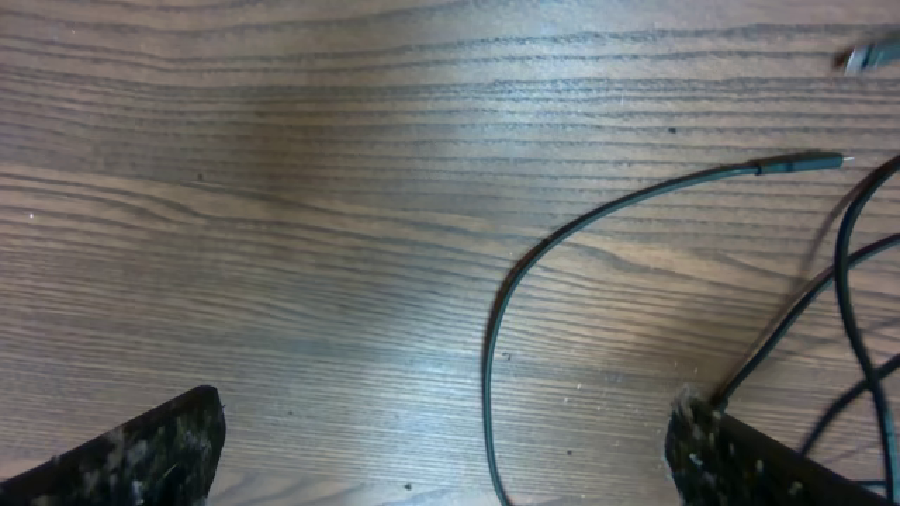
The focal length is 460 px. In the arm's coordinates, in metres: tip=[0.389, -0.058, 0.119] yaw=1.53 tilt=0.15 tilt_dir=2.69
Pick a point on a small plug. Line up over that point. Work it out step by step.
Small plug: at (813, 160)
Going straight down, the gripper lands at: (433, 243)
Gap right in the image: about 0.175 m
Gap up in the image: about 0.040 m
Image right, in the arm's axes = (cos(yaw), sin(yaw)) = (cos(1.53), sin(1.53)) = (0.041, 0.999)
Image up, in the arm's axes = (-sin(yaw), cos(yaw)) = (-0.999, 0.041)
Move = gap right * image right + gap up * image up = 0.175 * (0.041, 0.999) + 0.040 * (-0.999, 0.041) = (-0.033, 0.176) m
Target = tip + move = (0.389, -0.058) + (-0.033, 0.176) = (0.356, 0.118) m
Length of the move = sqrt((-0.033)^2 + 0.176^2) = 0.179 m
Lined up before the move (within 0.02 m)? 0.179 >= 0.02, so no
